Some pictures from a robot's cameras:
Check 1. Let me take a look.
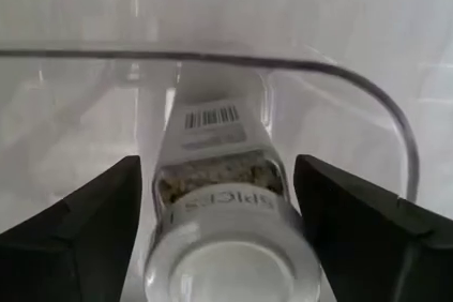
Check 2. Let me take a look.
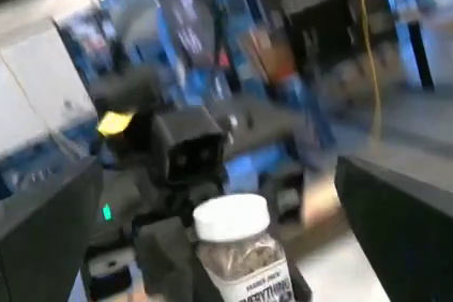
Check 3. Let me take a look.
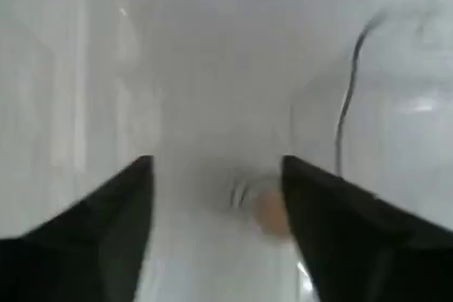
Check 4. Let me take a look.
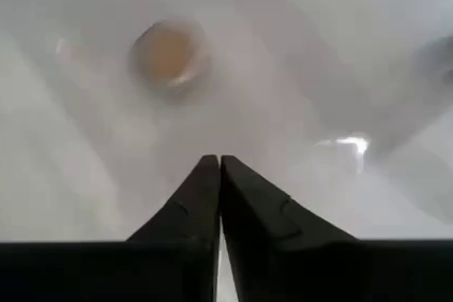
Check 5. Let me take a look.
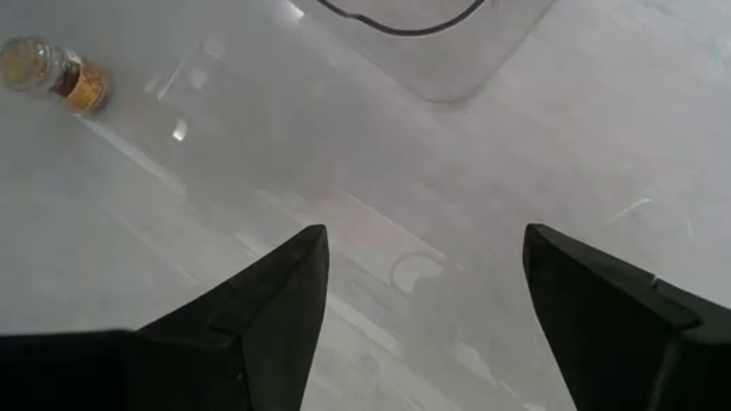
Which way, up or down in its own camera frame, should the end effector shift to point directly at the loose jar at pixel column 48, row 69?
up
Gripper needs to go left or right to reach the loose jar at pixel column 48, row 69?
left
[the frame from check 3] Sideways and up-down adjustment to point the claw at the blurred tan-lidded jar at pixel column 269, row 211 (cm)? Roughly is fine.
4 centimeters to the right; 7 centimeters down
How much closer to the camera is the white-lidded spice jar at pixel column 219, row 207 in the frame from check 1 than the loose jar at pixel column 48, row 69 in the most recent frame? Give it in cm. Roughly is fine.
20 centimeters
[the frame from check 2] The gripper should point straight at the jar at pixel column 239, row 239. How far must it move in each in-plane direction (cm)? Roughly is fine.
2 centimeters to the right; 7 centimeters down
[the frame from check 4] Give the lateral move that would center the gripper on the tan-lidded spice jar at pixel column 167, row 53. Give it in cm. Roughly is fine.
3 centimeters to the left
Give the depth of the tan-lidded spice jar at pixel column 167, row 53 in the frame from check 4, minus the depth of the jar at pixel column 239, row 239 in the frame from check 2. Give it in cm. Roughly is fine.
6 centimeters
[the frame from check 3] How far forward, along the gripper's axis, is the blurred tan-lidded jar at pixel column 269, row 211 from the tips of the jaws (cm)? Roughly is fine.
7 centimeters
